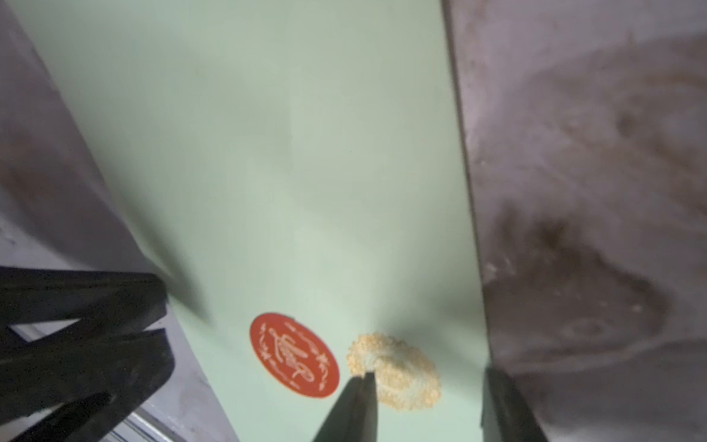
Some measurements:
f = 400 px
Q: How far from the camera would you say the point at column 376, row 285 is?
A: That's 10 centimetres.
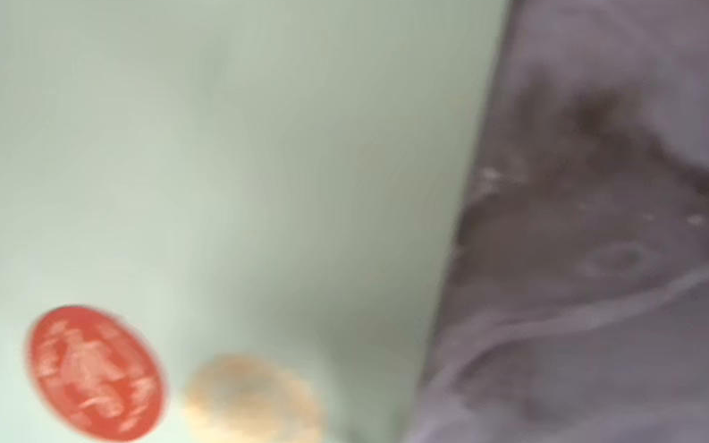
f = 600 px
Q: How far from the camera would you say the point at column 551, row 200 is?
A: That's 9 centimetres.
